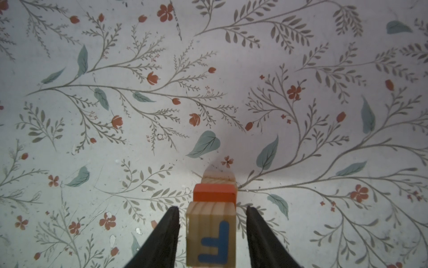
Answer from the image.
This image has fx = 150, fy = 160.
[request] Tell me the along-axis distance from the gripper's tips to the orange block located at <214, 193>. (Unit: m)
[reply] 0.010m or so.
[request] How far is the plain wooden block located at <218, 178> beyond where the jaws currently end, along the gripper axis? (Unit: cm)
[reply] 3.9cm along the approach axis.
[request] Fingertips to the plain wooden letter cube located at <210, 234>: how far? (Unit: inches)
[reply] 0.4in from the fingertips.
